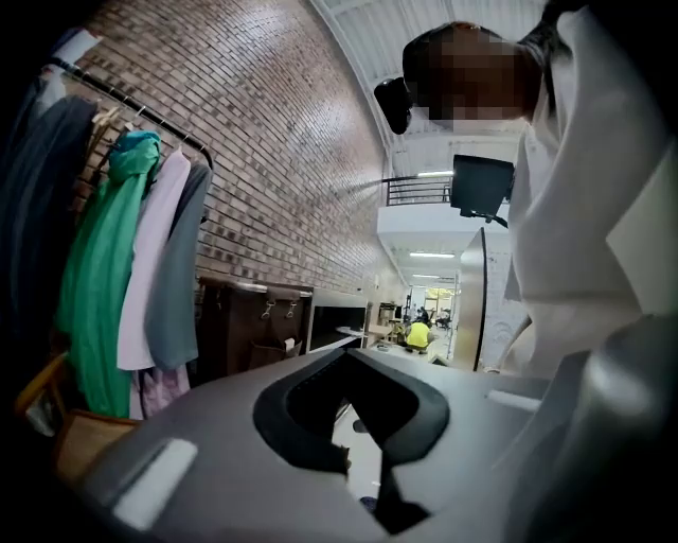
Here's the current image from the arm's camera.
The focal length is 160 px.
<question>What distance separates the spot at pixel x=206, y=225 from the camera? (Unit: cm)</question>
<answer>63.7</answer>
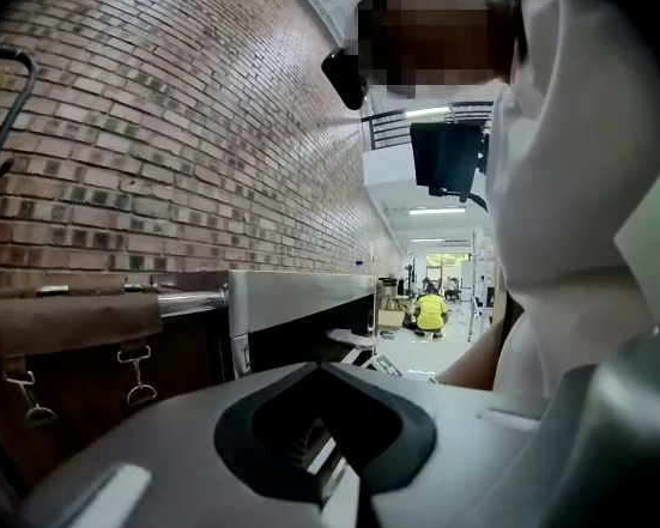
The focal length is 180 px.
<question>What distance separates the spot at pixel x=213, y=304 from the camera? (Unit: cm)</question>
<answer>17.4</answer>
